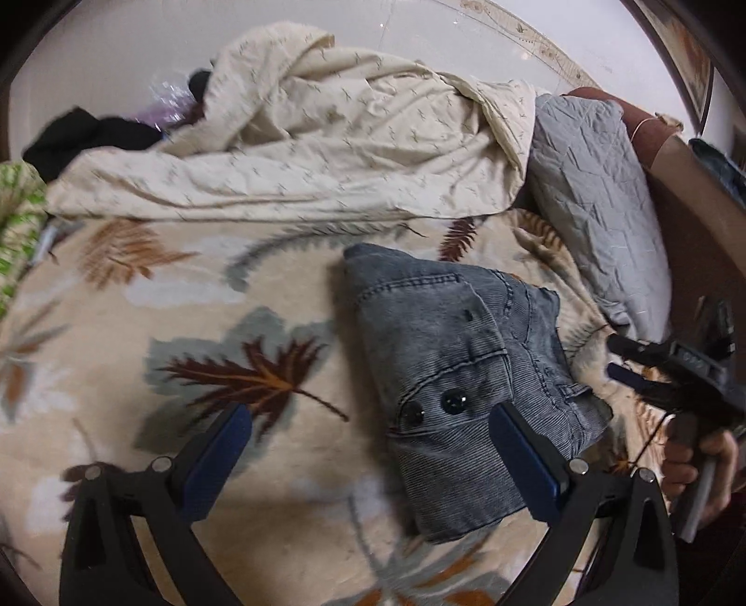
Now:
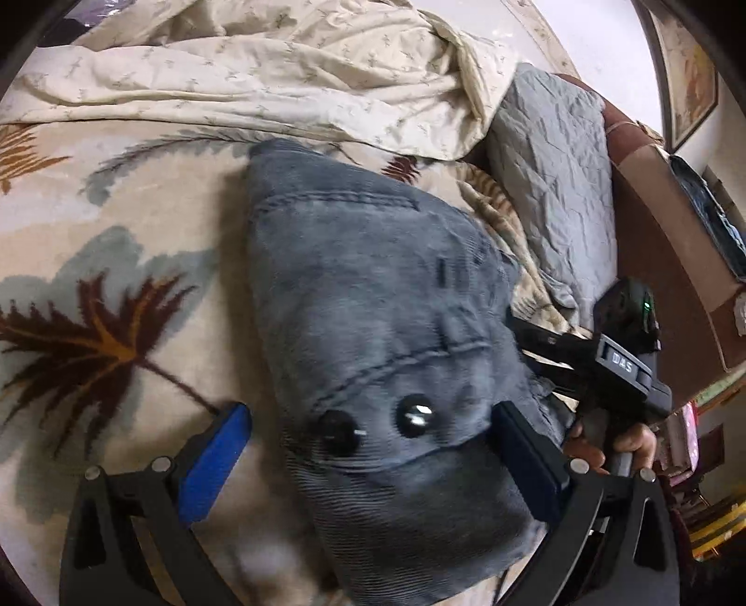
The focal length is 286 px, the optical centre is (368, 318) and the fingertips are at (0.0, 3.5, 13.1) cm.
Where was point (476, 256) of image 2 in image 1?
[505, 303]
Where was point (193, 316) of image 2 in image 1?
[327, 362]
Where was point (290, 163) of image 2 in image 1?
[374, 264]
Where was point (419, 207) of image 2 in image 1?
[460, 278]
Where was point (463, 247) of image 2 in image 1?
[484, 303]
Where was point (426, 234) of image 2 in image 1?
[460, 300]
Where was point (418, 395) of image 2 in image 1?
[455, 389]
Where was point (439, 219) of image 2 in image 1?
[469, 287]
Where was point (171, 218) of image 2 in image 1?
[299, 299]
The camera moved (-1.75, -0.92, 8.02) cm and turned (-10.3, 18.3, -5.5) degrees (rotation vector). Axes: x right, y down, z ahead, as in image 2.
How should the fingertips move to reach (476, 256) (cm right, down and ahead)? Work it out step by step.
In image 1: (505, 303)
Lens distortion: too large to triangulate
Depth by eye ≈ 13.9 cm
Right of the camera ≈ 5.6 cm
Down from the camera ≈ -3.3 cm
Offset = (right, down, depth) - fingertips = (5.6, -3.3, 13.9) - (0.0, 3.5, 13.1) = (5.6, -6.8, 0.8) cm
Would the fingertips close on that exact spot? no
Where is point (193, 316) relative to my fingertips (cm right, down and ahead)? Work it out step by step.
In image 1: (327, 362)
Lens distortion: too large to triangulate
Depth by eye ≈ 11.4 cm
Right of the camera ≈ -8.1 cm
Down from the camera ≈ -0.1 cm
Offset = (right, down, depth) - fingertips = (-8.1, -0.1, 11.4) - (0.0, 3.5, 13.1) = (-8.1, -3.6, -1.7) cm
Would the fingertips close on that exact spot? no
